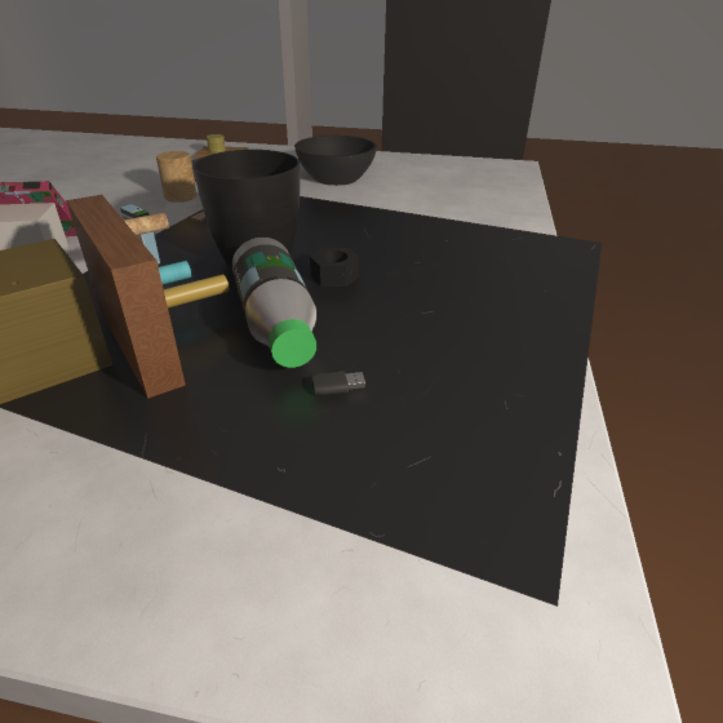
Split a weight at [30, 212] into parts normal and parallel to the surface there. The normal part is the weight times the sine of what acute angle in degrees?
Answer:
90
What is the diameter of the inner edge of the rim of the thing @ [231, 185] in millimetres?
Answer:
88
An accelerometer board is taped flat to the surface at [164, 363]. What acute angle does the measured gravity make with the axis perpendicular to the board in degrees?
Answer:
90
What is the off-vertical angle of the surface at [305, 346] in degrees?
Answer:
0
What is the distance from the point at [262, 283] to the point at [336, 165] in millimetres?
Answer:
349
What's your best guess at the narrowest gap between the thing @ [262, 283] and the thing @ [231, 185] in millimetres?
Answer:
25
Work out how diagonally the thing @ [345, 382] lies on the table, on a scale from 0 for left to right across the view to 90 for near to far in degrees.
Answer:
12
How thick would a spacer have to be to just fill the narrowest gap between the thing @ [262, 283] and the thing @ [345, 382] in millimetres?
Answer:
10
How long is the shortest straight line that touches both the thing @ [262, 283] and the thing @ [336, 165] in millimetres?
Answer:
262
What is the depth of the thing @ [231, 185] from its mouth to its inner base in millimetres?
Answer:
86
